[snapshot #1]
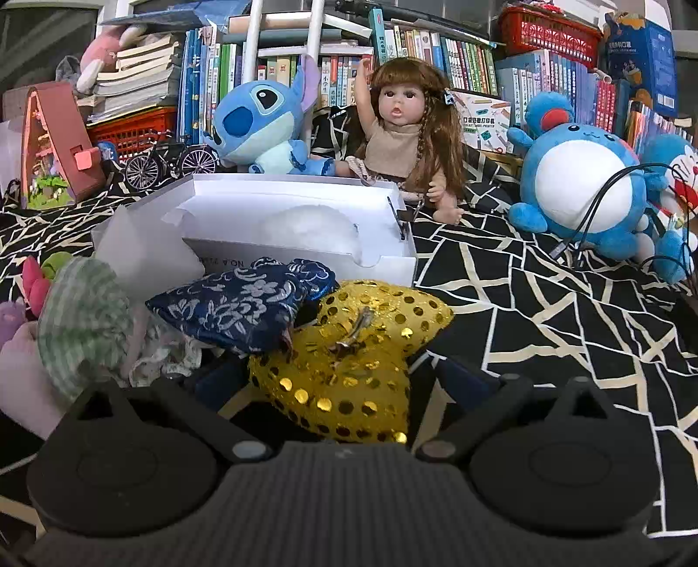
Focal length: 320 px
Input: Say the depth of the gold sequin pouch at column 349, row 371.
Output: About 0.135 meters from the camera.
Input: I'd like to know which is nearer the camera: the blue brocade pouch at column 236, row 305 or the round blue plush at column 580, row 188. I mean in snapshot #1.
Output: The blue brocade pouch is nearer the lens.
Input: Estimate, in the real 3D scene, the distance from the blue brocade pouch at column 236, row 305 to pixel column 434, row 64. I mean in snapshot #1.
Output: 0.564 meters
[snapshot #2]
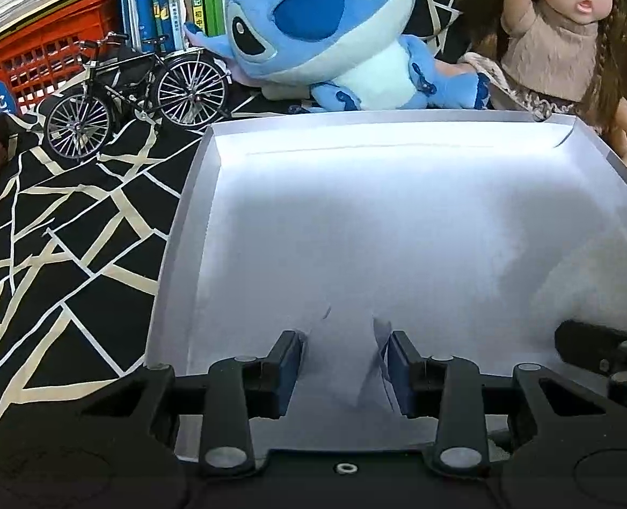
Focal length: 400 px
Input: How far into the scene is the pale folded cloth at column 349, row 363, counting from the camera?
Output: The pale folded cloth at column 349, row 363 sits about 0.173 meters away.
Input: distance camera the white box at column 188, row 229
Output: Looks like 0.202 meters.
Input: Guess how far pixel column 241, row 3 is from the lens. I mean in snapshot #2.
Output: Roughly 0.226 meters from the viewpoint.
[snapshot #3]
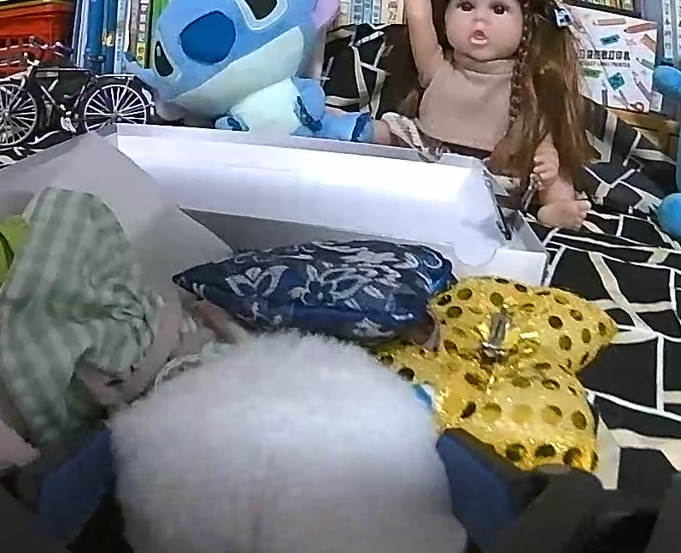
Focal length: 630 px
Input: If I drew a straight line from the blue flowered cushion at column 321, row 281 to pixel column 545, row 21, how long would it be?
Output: The distance is about 0.402 meters.
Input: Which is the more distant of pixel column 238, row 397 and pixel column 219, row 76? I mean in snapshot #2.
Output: The more distant is pixel column 219, row 76.
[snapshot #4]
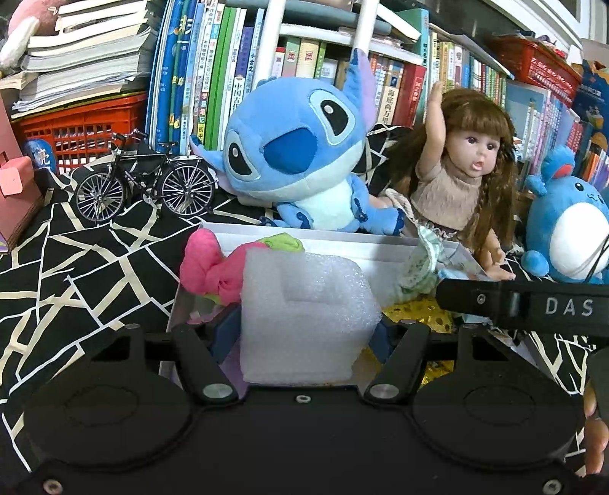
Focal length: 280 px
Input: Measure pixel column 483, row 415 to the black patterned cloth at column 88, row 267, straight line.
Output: About 0.295 meters apart.
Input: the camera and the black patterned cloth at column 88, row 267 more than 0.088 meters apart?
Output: Yes
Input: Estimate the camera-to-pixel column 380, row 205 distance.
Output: The depth is 0.317 meters.
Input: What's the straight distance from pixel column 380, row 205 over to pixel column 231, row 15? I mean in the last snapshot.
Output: My estimate is 0.296 meters.
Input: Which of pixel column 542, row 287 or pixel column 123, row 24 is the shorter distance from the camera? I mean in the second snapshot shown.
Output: Pixel column 542, row 287 is nearer the lens.
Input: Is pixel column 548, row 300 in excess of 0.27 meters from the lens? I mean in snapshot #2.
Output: No
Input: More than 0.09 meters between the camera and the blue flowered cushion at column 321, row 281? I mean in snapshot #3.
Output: Yes
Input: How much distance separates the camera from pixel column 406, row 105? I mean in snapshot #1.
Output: Roughly 0.378 meters from the viewpoint.
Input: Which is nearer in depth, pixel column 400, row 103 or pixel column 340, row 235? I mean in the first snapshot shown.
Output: Closer: pixel column 340, row 235
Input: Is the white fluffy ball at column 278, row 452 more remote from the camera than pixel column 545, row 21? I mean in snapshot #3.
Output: No
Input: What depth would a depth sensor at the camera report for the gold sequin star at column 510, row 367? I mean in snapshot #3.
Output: 0.195 meters or so.
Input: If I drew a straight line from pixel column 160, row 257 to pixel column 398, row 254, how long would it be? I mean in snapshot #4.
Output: Roughly 0.243 meters in a straight line.
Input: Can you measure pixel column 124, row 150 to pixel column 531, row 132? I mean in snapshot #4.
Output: Roughly 0.648 meters.
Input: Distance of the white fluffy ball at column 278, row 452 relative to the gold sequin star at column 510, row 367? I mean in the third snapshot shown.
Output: Approximately 0.089 meters.
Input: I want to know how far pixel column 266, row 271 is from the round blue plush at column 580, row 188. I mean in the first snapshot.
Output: My estimate is 0.392 meters.
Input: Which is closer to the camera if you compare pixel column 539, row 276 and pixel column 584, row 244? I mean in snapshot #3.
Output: Looks like pixel column 539, row 276.
